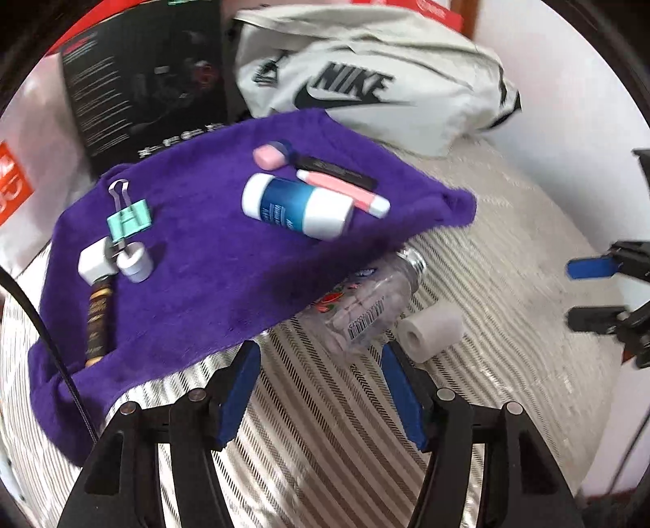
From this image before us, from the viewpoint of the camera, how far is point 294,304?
0.148 meters

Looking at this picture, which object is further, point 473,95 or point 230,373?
point 473,95

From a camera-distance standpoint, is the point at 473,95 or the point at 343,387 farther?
the point at 473,95

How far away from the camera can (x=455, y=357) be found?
144 mm

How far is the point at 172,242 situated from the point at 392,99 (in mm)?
279

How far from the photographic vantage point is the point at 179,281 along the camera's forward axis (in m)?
0.158

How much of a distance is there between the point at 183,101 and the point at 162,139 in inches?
2.34

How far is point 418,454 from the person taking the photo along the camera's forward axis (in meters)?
0.111

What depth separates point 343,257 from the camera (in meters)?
0.145

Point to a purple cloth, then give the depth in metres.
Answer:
[211,260], 0.169 metres

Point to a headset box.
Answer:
(142, 81)

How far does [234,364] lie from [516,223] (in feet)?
1.063

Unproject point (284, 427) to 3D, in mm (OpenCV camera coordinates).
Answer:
(-20, 80, 119)

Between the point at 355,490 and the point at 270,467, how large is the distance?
0.157 feet

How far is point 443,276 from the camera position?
0.179m

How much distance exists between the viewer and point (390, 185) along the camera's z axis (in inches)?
8.40

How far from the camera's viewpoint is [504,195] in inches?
10.36

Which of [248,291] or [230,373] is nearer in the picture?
[230,373]

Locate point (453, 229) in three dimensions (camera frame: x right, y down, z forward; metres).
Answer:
(0.125, -0.050, 0.209)
